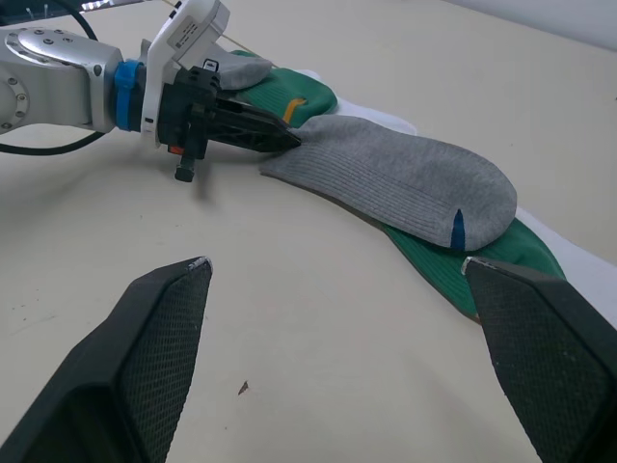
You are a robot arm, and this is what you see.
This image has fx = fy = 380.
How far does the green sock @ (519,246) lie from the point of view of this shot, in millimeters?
217
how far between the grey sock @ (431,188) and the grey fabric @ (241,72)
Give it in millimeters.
221
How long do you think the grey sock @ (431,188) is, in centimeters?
16.7
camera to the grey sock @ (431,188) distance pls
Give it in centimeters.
25.1
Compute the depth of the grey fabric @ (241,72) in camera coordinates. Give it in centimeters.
36.1
